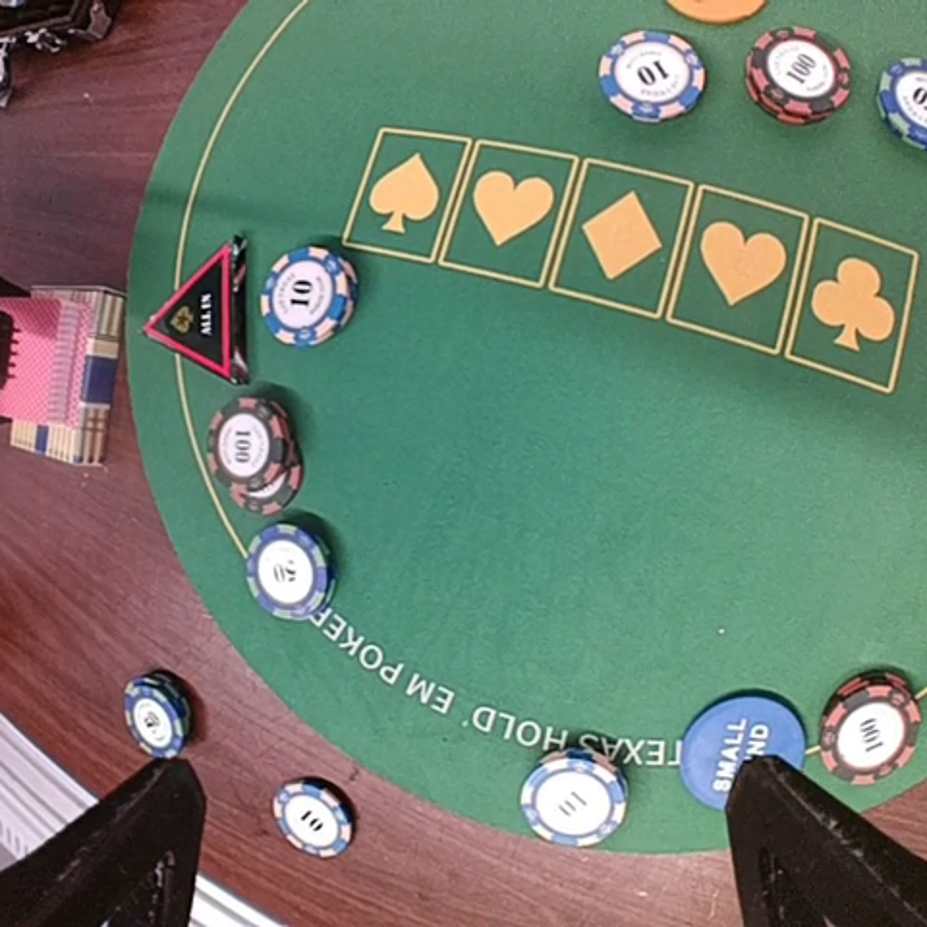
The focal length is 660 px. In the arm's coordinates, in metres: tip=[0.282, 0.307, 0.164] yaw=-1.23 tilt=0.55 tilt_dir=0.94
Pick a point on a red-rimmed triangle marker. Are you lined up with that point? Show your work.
Red-rimmed triangle marker: pixel (205, 311)
Spot straight below the gripper: (599, 617)
Gap right in the image ≈ -0.163 m
Gap up in the image ≈ 0.129 m
Image right, in the arm's axes = (cos(yaw), sin(yaw)) = (cos(-1.23), sin(-1.23)) = (0.334, -0.942)
Image up, in the arm's axes = (-sin(yaw), cos(yaw)) = (0.942, 0.334)
Move = gap right × image right + gap up × image up = -0.163 × (0.334, -0.942) + 0.129 × (0.942, 0.334) = (0.067, 0.197) m
New position = tip + move = (0.282, 0.307) + (0.067, 0.197) = (0.349, 0.504) m
Distance to move = √(0.067² + 0.197²) = 0.208 m
Lined up (within 0.02 m)? 0.208 ≥ 0.02, so no
